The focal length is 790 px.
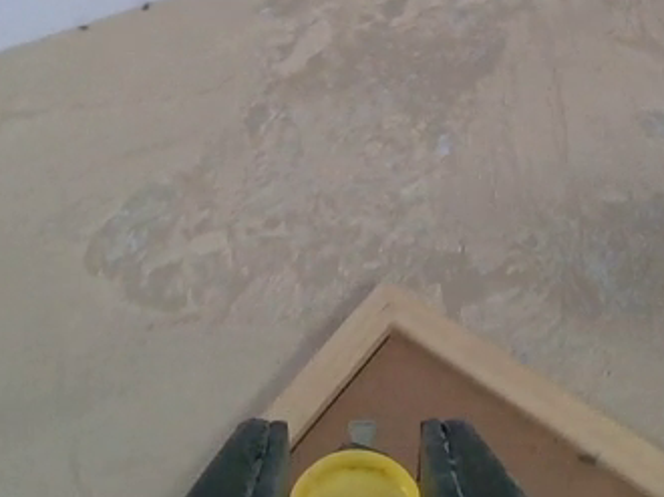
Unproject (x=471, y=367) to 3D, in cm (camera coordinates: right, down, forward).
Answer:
(5.5, 4.6, 31.0)

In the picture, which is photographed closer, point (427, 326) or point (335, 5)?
point (427, 326)

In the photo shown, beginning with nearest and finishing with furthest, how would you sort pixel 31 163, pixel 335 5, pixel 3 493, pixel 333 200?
pixel 3 493
pixel 333 200
pixel 31 163
pixel 335 5

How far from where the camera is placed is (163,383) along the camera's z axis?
1.054 feet

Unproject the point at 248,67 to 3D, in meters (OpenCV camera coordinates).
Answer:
(-0.046, -0.101, 0.431)

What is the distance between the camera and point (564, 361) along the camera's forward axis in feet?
1.02

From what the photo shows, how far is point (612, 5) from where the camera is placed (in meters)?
0.44

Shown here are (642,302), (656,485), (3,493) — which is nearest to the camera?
(656,485)

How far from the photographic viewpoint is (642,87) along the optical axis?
39.7 cm

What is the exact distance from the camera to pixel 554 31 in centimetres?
42.8

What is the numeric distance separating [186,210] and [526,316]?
163mm

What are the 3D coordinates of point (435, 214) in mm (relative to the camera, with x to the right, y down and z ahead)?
(48, -16, 361)

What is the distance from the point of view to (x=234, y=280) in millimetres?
348

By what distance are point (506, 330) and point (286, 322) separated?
0.297 feet

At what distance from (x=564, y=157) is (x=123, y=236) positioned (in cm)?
21.2

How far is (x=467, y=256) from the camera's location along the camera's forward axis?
0.34 meters

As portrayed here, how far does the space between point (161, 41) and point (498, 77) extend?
19.3cm

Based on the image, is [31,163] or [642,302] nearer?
[642,302]

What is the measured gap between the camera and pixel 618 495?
275mm

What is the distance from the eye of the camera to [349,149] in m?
0.39

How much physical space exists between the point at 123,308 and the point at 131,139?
0.337 ft

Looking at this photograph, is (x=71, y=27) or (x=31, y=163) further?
(x=71, y=27)

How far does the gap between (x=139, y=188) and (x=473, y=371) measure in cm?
18.4
